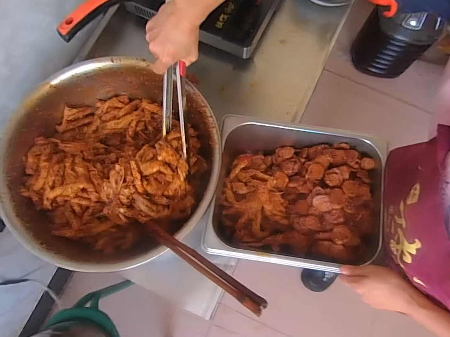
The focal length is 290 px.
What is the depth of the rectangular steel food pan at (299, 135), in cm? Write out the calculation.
Edges: (206, 215), (380, 240)
Real span ≈ 35.4 cm
Apparent span = sqrt((380 - 206)^2 + (240 - 215)^2) = 176 px
Distance = focal length * real span / apparent span = 290 * 35.4 / 176 = 58.3 cm
